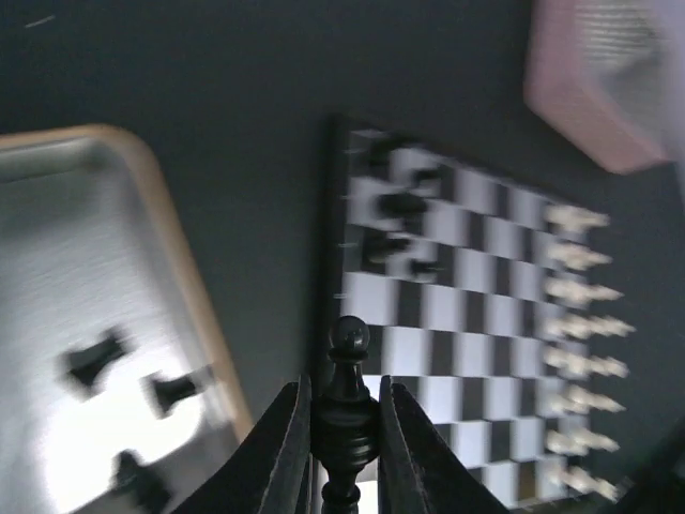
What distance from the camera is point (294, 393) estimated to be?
0.270 feet

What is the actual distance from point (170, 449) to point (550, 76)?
438 millimetres

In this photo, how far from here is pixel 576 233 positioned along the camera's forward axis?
397 millimetres

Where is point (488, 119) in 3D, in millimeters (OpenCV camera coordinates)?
(129, -125, 373)

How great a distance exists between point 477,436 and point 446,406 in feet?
0.128

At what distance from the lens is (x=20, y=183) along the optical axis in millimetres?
190

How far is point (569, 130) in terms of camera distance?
17.02 inches

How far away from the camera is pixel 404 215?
288 millimetres

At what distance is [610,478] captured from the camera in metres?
0.408

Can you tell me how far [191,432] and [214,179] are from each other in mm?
138

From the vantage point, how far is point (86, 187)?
0.669 ft

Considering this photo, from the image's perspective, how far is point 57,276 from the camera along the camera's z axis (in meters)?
0.194

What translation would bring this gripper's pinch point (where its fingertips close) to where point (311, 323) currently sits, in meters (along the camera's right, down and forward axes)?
(-0.021, 0.007, 0.167)

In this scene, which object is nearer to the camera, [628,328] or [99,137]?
[99,137]

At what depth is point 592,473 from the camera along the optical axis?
1.262 feet

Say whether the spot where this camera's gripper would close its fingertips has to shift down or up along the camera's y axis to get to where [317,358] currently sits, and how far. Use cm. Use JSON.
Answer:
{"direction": "down", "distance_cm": 2.6}

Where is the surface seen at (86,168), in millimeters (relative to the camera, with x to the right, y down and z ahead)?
(-127, -45, 205)

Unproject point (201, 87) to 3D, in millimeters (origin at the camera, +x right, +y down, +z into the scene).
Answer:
(-83, -100, 243)

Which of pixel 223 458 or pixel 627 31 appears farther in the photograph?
pixel 627 31

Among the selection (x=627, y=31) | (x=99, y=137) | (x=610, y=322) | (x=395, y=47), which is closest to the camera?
(x=99, y=137)

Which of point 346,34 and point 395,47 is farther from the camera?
point 395,47

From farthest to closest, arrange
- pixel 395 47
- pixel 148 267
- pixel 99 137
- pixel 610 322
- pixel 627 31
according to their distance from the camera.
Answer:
1. pixel 627 31
2. pixel 610 322
3. pixel 395 47
4. pixel 148 267
5. pixel 99 137

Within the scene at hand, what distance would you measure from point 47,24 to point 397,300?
0.796 ft

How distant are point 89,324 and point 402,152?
0.713ft

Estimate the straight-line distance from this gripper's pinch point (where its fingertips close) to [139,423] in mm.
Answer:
157

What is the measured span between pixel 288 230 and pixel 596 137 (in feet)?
1.184

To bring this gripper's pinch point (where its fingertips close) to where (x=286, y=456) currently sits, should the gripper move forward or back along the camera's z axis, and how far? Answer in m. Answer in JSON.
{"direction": "back", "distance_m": 0.035}
